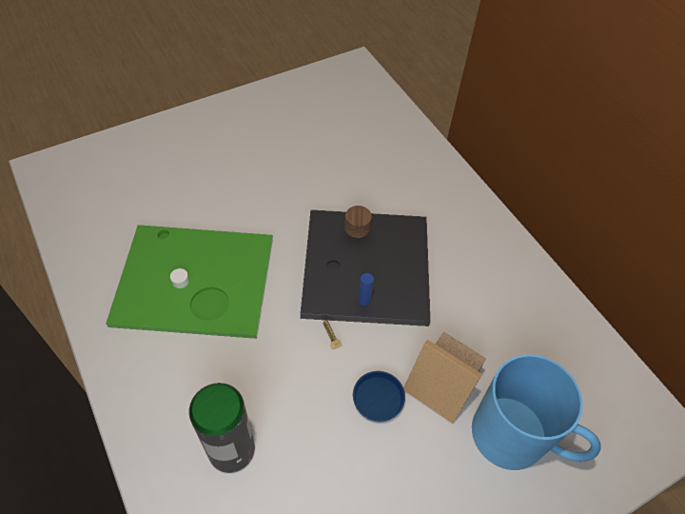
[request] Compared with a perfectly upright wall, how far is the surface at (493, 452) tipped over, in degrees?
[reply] approx. 1°
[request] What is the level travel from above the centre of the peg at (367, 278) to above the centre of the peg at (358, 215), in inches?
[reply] approx. 4.7 in
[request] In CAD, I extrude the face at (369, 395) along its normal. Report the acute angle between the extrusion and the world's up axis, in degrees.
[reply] approx. 0°
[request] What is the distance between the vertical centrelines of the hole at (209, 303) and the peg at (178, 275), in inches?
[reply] approx. 2.1 in
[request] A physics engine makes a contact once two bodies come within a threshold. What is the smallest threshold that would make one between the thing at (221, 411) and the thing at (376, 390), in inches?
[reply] approx. 4.8 in
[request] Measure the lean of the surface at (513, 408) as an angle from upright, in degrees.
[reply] approx. 90°
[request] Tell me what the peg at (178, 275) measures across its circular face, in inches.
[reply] approx. 0.9 in
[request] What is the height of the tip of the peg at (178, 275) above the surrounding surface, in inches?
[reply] approx. 0.5 in
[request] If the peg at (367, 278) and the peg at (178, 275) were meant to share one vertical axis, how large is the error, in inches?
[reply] approx. 9.6 in
